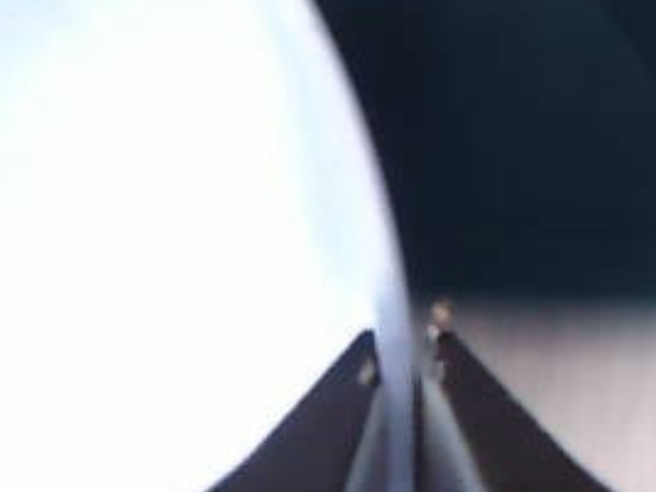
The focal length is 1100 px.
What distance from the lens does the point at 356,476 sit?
0.324ft

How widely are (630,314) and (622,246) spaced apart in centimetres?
1.2

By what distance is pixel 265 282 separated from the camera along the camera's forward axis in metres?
0.15

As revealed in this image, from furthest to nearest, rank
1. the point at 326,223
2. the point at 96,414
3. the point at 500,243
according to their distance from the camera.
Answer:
the point at 500,243 → the point at 96,414 → the point at 326,223

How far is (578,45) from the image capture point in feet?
0.63

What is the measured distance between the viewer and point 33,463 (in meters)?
0.18

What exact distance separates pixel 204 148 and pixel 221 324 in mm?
25

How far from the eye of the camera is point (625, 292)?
0.19 m

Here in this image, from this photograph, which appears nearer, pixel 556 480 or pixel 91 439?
pixel 556 480

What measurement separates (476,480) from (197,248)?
0.07 m

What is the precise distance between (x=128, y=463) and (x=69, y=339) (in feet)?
0.07

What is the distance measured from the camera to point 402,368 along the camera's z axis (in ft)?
0.39

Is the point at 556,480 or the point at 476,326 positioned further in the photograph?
the point at 476,326

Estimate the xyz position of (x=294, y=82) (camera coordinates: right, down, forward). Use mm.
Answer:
(-4, -21, 140)

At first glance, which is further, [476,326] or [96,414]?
[476,326]

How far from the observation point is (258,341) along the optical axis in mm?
154

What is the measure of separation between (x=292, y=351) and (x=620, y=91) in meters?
0.08

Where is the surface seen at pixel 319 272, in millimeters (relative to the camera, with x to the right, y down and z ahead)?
(-1, 3, 146)

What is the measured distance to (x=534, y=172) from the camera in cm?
19.8

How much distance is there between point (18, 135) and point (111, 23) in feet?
0.08

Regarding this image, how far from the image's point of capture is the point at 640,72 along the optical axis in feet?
0.62

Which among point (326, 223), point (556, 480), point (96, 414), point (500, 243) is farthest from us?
point (500, 243)

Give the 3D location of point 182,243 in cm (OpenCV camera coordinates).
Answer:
(-2.0, 0.0, 15.8)
